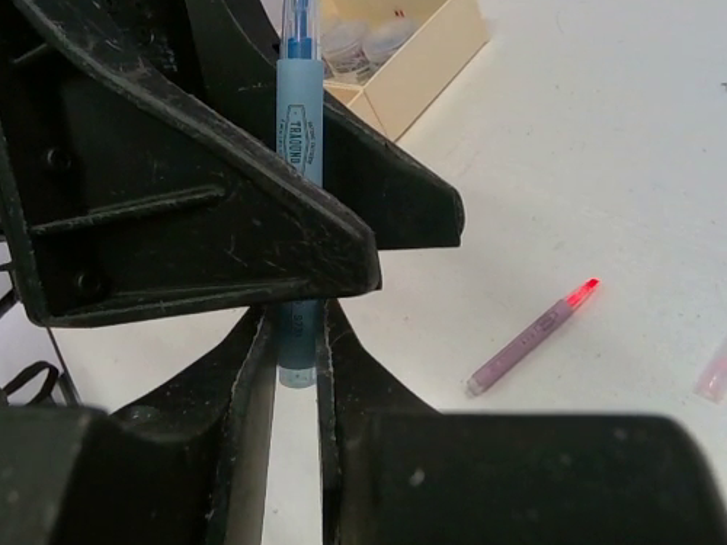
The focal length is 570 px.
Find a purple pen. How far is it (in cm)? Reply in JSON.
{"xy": [534, 334], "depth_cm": 35.5}
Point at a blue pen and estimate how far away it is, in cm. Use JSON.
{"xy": [298, 66], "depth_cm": 12.9}
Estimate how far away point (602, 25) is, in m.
0.526
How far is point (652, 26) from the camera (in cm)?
49.4
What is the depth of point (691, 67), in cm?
44.3
